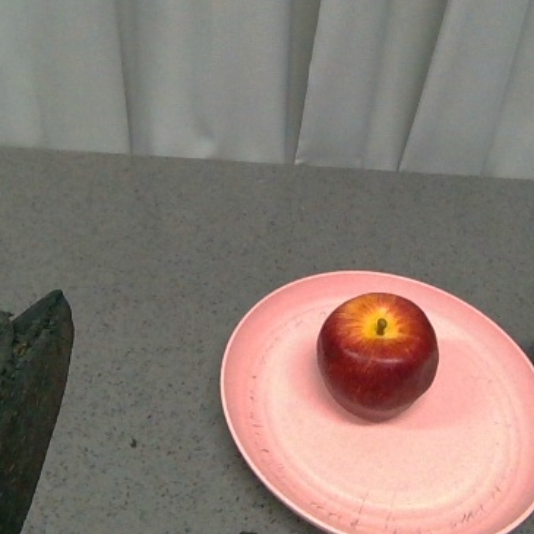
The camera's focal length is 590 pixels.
Relative to my fingers, the apple at (378, 341) is on my right.
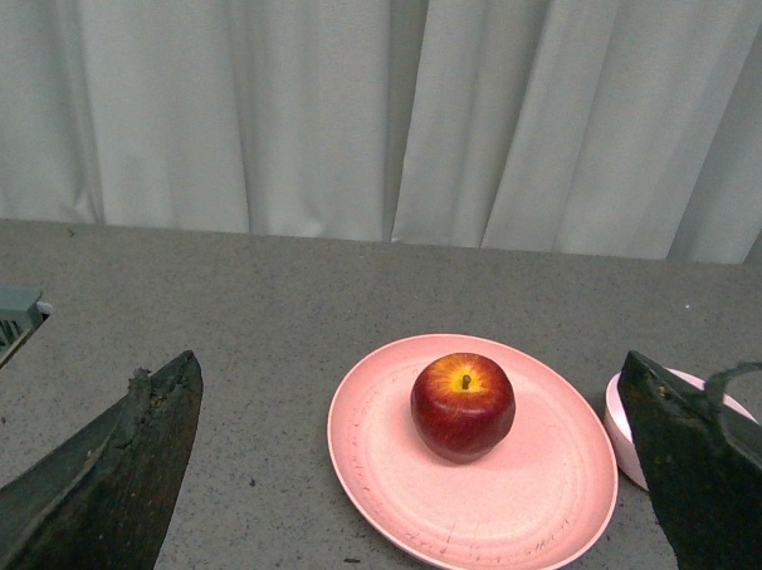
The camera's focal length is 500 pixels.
Relative to my fingers, the plate at (526, 507) is on my right.
